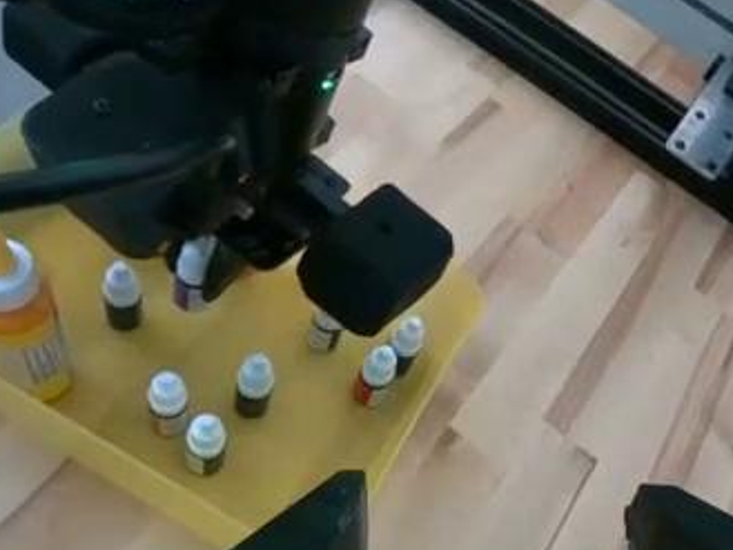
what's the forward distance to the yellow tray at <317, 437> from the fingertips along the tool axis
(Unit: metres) 0.268 m.
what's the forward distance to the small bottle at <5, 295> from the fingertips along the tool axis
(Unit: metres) 0.183 m.
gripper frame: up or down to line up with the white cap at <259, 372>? Down.
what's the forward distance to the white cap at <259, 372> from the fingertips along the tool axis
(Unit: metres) 0.243 m.
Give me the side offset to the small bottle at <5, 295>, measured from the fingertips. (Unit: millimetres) Left 184 mm.
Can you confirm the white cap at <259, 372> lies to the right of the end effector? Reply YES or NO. NO.
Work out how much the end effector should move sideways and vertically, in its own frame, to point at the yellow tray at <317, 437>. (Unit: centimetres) Left 7.9 cm / down 11.0 cm.
